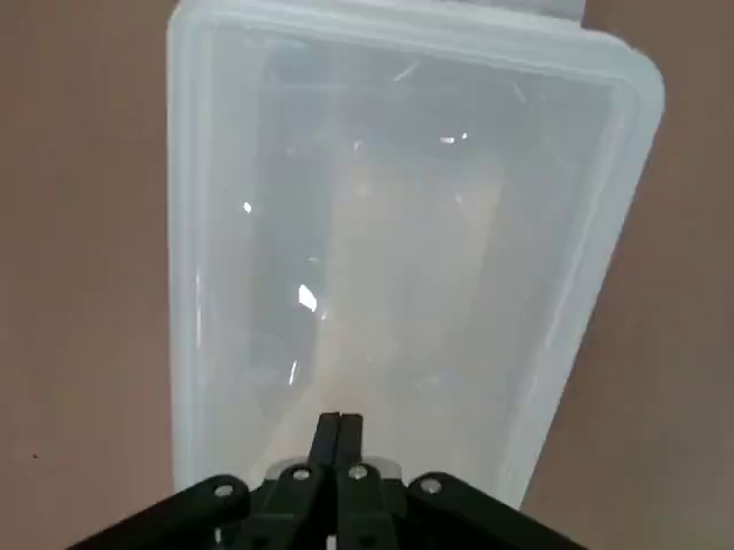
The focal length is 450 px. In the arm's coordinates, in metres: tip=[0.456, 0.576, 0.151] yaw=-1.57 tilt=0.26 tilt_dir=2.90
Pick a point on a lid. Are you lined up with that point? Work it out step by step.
Lid: pixel (404, 180)
Where the gripper would land: (367, 291)
Error right in the picture ≈ 0.021 m
Error up in the picture ≈ 0.067 m
Picture right, in the arm's axes = (cos(yaw), sin(yaw)) = (cos(-1.57), sin(-1.57)) = (0.001, -1.000)
Picture up, in the arm's axes = (-sin(yaw), cos(yaw)) = (1.000, 0.001)
Move = error right × picture right + error up × picture up = 0.021 × (0.001, -1.000) + 0.067 × (1.000, 0.001) = (0.067, -0.021) m
Goal = tip + move = (0.456, 0.576) + (0.067, -0.021) = (0.523, 0.555) m
Distance to move = √(0.067² + (-0.021)²) = 0.070 m
Lined up (within 0.02 m)? 0.070 ≥ 0.02, so no
